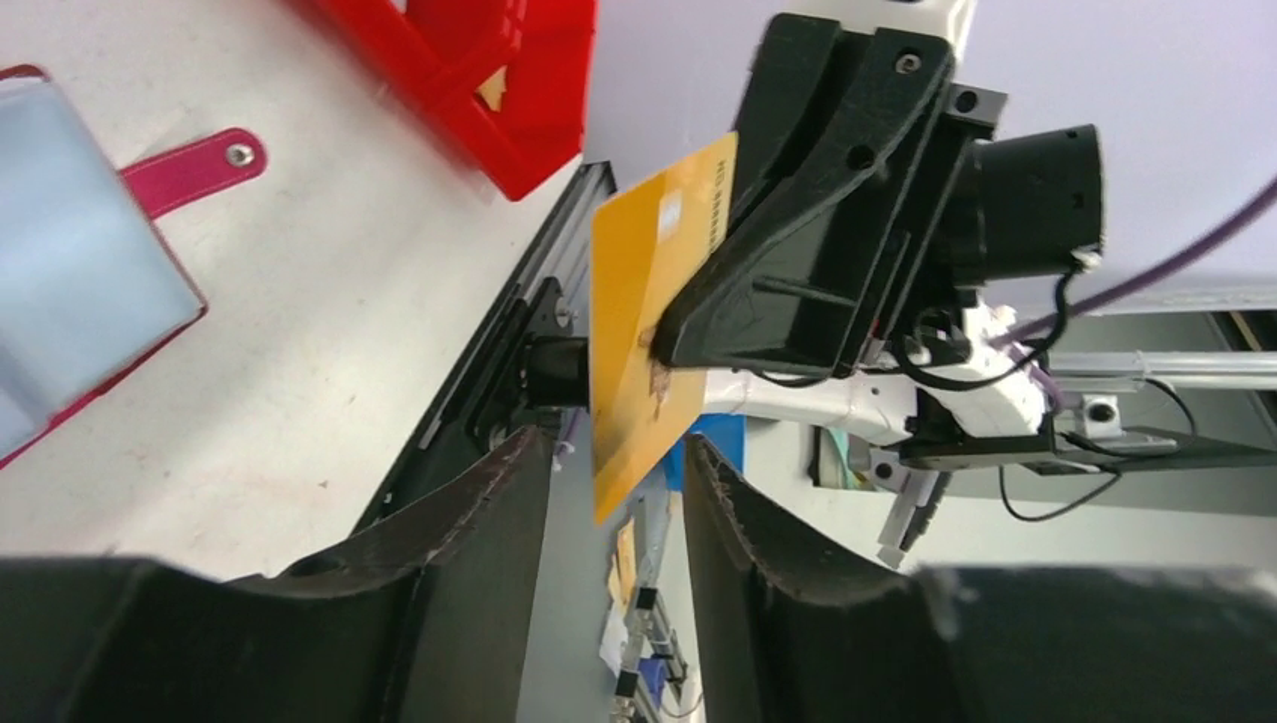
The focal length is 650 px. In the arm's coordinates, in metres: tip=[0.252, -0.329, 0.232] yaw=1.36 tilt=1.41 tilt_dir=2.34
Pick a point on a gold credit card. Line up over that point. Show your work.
Gold credit card: at (655, 302)
Where the gripper would land: (612, 443)
Offset right in the image ≈ -0.005 m (measured parallel to the ground, though from here the point appears right of the landing spot)
Offset up in the image ≈ 0.032 m
Image right, in the arm's axes = (cos(yaw), sin(yaw)) = (cos(1.36), sin(1.36)) = (0.209, 0.978)
Image up, in the arm's axes = (-sin(yaw), cos(yaw)) = (-0.978, 0.209)
Move = offset right * image right + offset up * image up = -0.005 * (0.209, 0.978) + 0.032 * (-0.978, 0.209) = (-0.032, 0.002) m
New position = tip + move = (0.252, -0.329) + (-0.032, 0.002) = (0.220, -0.327) m
Length of the move = sqrt((-0.032)^2 + 0.002^2) = 0.032 m
Lined up before the move (within 0.02 m)? 0.032 >= 0.02, so no
